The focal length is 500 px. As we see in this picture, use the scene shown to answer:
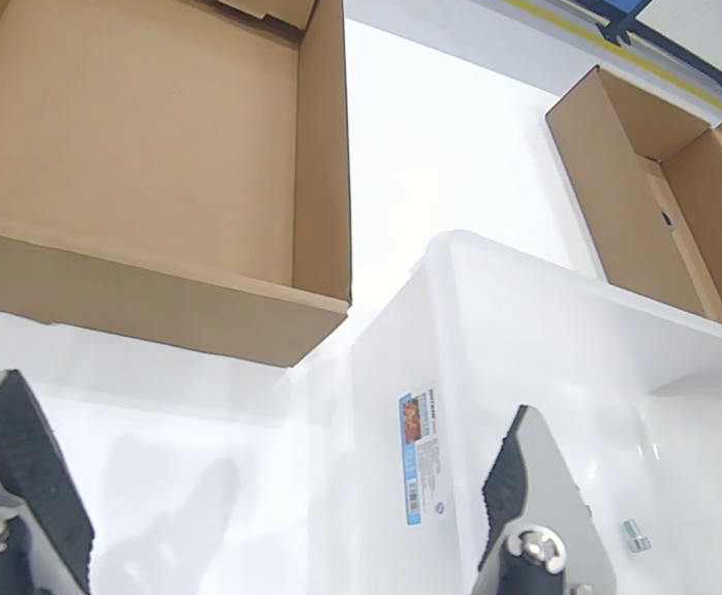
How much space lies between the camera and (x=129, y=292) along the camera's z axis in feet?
0.657

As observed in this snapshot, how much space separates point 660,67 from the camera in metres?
3.031

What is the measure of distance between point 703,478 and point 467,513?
297 mm

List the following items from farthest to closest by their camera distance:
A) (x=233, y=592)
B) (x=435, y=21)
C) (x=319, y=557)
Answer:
(x=435, y=21)
(x=319, y=557)
(x=233, y=592)

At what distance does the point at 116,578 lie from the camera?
180 mm

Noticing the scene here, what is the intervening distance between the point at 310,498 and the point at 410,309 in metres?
0.109

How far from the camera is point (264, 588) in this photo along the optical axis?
0.212m

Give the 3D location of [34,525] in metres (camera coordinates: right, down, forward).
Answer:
(-0.053, 0.037, 0.067)

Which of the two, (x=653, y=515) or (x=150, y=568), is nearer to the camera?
(x=150, y=568)

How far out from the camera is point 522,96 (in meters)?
0.604

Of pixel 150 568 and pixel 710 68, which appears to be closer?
pixel 150 568

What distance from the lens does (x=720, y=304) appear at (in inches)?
24.14

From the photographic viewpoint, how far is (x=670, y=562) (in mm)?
374

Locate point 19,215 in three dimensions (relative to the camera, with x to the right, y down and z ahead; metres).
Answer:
(-0.181, -0.048, 0.242)

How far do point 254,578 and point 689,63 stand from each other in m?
3.783

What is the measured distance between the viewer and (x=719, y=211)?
638 mm

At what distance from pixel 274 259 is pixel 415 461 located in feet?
0.505
